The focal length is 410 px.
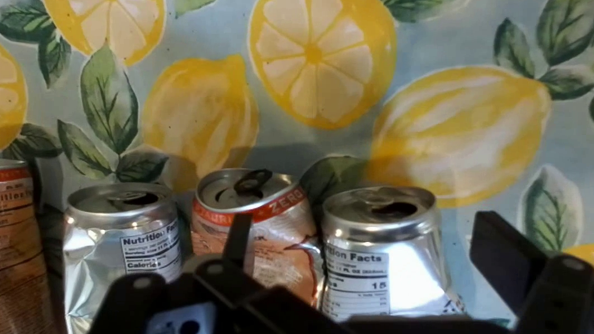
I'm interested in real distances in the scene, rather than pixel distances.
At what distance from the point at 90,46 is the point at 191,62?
0.064 m

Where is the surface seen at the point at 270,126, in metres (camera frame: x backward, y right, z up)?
(-0.231, -0.015, 0.023)

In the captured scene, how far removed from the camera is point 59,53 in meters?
0.246

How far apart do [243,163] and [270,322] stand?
0.525ft

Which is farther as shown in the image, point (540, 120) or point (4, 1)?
point (4, 1)

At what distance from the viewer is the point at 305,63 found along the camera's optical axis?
0.220 metres

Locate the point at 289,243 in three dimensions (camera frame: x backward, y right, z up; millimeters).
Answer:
(-197, -4, -37)

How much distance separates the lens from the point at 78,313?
0.225 metres

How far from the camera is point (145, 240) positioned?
0.212 meters

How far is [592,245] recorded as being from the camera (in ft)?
0.695

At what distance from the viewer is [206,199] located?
200mm

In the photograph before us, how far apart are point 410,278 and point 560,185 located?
0.306ft

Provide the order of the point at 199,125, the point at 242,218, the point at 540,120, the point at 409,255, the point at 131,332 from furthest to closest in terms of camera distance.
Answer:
1. the point at 199,125
2. the point at 540,120
3. the point at 409,255
4. the point at 242,218
5. the point at 131,332

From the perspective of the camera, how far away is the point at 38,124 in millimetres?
260

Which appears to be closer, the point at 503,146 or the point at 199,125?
the point at 503,146

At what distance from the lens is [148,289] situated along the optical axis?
10.3 cm

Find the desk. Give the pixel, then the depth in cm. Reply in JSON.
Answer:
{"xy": [308, 49], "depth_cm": 21.8}

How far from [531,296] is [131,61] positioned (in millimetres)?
227
